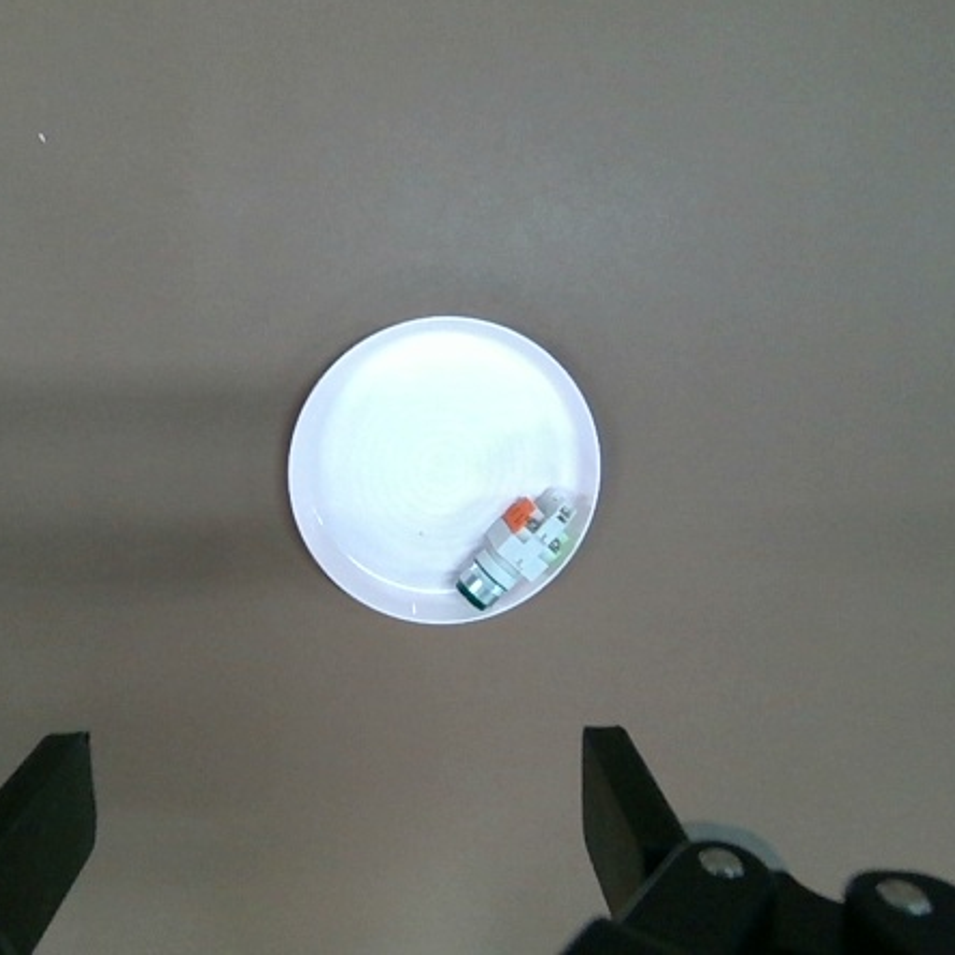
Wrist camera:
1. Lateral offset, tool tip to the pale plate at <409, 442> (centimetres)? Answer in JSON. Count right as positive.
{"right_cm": 2.5}
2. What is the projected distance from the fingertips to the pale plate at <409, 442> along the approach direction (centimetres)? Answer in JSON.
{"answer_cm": 34.0}
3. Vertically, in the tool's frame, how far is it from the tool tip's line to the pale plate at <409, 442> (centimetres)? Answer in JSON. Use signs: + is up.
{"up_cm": 2.1}
